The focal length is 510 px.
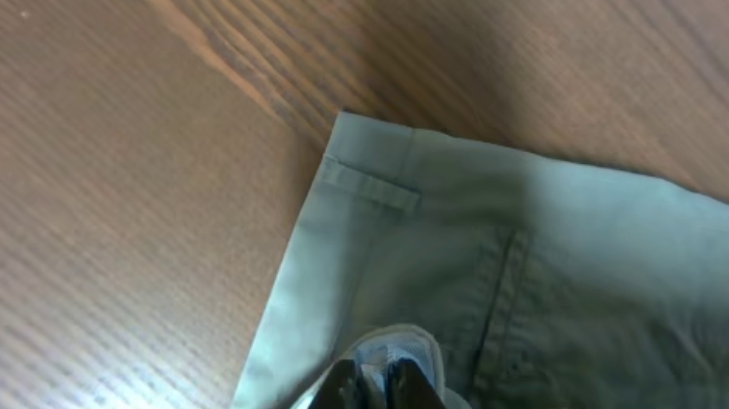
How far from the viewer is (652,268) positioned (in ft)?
0.946

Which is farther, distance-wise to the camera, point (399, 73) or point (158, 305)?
point (399, 73)

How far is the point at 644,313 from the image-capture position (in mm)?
284

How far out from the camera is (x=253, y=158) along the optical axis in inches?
9.65

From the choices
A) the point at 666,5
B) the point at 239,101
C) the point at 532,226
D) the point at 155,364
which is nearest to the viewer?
the point at 155,364

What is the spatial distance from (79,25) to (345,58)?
0.125 meters

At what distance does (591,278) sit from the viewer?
0.915 feet

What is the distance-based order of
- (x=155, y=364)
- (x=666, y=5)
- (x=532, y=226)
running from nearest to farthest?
(x=155, y=364), (x=532, y=226), (x=666, y=5)

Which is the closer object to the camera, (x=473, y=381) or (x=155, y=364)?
(x=155, y=364)

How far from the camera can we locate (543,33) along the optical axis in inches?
11.51

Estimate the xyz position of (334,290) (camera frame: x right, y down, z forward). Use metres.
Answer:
(-0.015, 0.042, 0.246)

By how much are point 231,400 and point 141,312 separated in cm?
5.7

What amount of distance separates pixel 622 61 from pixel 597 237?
11.1 centimetres

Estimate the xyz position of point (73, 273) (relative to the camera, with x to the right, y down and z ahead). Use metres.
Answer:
(-0.127, 0.030, 0.221)

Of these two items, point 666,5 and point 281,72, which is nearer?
point 281,72

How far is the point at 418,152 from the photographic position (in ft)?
0.870

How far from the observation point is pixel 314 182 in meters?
0.250

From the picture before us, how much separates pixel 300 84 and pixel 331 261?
0.090m

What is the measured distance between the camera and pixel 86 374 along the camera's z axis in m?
0.217

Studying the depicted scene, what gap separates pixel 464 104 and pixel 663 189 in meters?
0.134

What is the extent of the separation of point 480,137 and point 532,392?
0.138 meters

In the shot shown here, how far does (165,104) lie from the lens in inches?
9.40

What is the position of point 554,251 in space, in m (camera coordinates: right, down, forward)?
(0.105, 0.026, 0.276)
